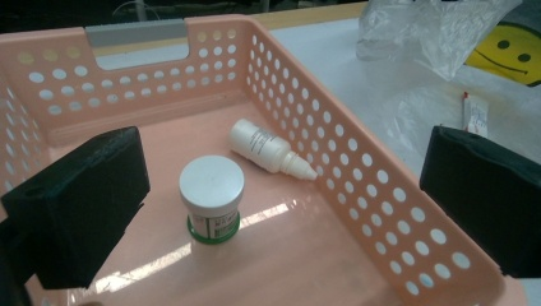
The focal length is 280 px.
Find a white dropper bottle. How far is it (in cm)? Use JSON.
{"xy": [268, 148], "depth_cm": 23.1}
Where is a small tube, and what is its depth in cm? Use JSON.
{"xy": [475, 115], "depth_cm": 33.0}
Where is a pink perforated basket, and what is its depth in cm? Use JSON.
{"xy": [383, 191], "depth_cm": 17.9}
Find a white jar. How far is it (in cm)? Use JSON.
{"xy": [211, 198], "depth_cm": 16.4}
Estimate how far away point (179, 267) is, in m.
0.189
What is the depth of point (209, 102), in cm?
30.0
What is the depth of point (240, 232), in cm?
21.0
